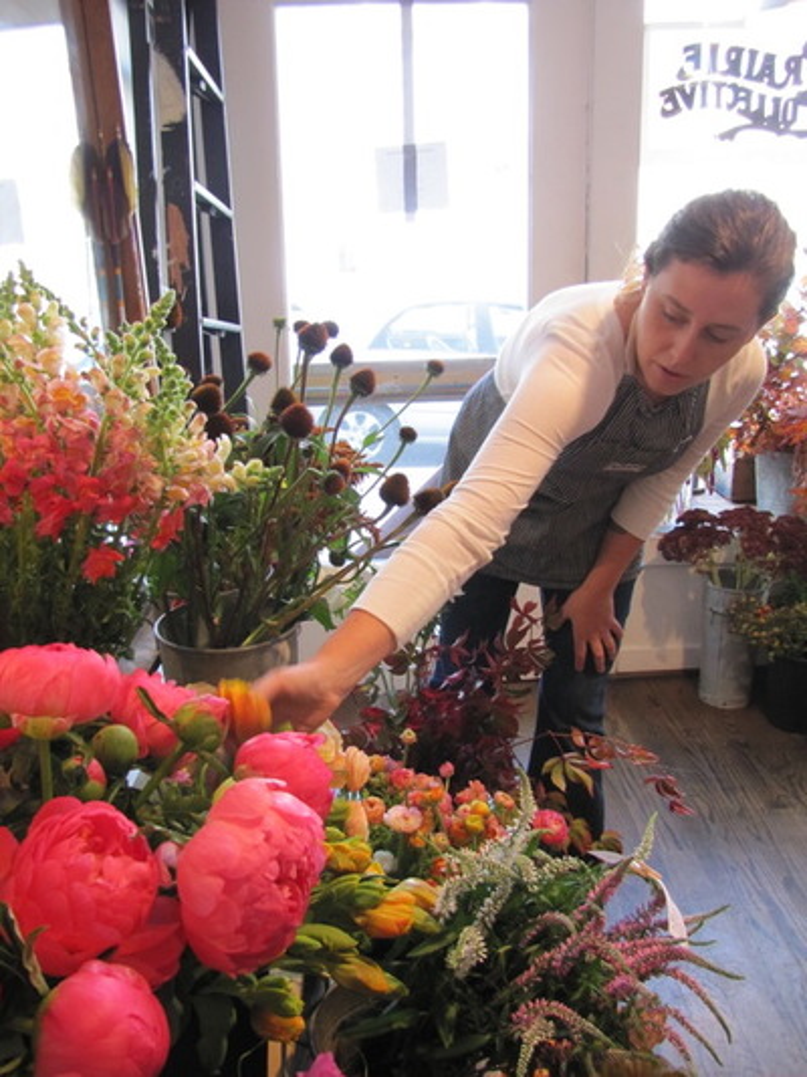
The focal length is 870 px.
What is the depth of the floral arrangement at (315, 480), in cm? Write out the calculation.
Edge pixels: (327, 320), (243, 679)
Physical size ≈ 33.2 cm
Apparent size = √((327 - 243)² + (679 - 320)²) = 369 px
Depth = focal length · physical size / apparent size = 870 · 33.2 / 369 = 78.3 cm
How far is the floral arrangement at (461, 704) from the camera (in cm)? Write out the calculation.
Edge pixels: (353, 696), (526, 696)
Physical size ≈ 17.6 cm
Apparent size = 526 - 353 = 173 px
Depth = focal length · physical size / apparent size = 870 · 17.6 / 173 = 88.5 cm
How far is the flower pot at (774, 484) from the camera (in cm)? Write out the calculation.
Edge pixels: (776, 451), (776, 516)
Physical size ≈ 18.2 cm
Apparent size = 516 - 451 = 65 px
Depth = focal length · physical size / apparent size = 870 · 18.2 / 65 = 243.6 cm
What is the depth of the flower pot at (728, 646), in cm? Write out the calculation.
Edge pixels: (731, 588), (723, 710)
Physical size ≈ 36.2 cm
Apparent size = √((731 - 723)² + (710 - 588)²) = 122 px
Depth = focal length · physical size / apparent size = 870 · 36.2 / 122 = 258.1 cm
